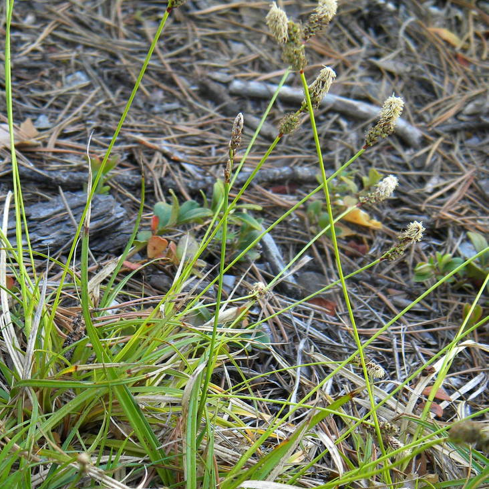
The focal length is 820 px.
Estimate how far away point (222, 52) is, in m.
0.515
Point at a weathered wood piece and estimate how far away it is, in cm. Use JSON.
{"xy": [45, 230], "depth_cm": 36.7}
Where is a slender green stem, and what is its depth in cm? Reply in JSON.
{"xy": [339, 266], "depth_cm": 26.9}
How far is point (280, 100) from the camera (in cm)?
48.4
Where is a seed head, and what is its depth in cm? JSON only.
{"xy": [233, 145], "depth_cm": 25.5}
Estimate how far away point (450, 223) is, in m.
0.434
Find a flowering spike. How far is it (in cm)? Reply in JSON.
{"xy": [385, 121], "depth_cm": 26.6}
